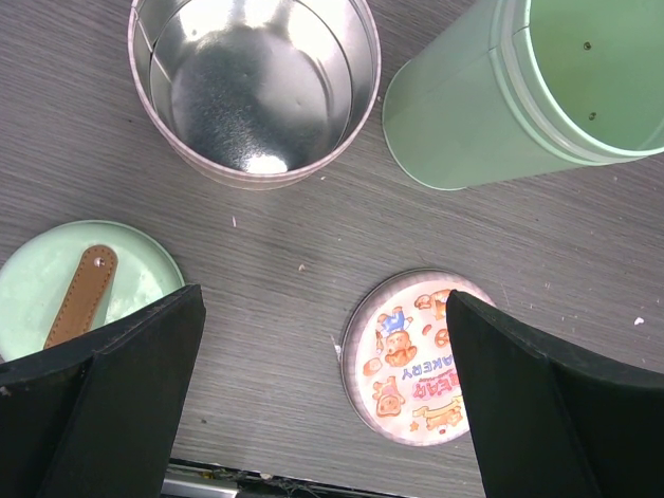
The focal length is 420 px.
So which is further, point (117, 354) or point (325, 38)?
point (325, 38)
What distance is point (11, 257) from the camera at (centimeters)? Number only.
24.0
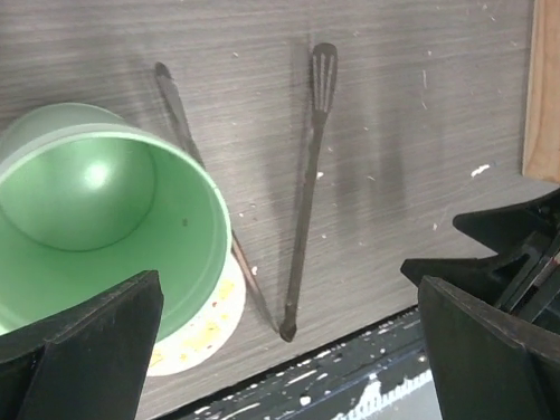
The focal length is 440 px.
So which is further, point (508, 88) or point (114, 263)?
point (508, 88)
What distance is point (525, 93) from the camera at (centimeters)? Number only.
52.8
